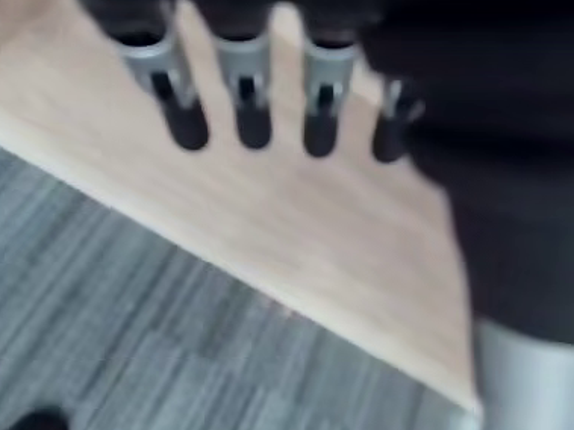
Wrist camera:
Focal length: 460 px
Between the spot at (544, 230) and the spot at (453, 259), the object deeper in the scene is the spot at (453, 259).
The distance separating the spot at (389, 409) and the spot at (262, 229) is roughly 0.327 metres.
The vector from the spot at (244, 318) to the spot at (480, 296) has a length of 0.583 metres.
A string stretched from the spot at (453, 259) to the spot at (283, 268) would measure 0.289 metres.
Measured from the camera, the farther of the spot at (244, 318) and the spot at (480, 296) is the spot at (244, 318).
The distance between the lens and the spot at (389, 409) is 0.646 metres.
